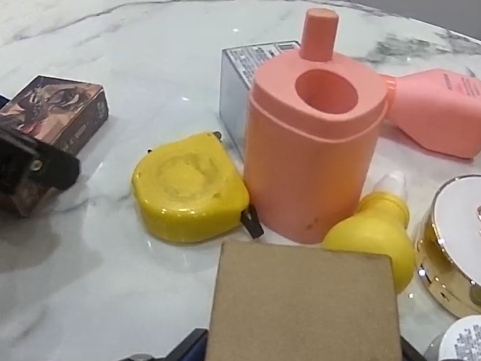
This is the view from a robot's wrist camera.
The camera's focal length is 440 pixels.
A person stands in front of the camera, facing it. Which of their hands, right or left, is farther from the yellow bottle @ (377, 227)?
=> Right
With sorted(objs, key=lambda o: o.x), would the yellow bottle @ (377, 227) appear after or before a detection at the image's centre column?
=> After
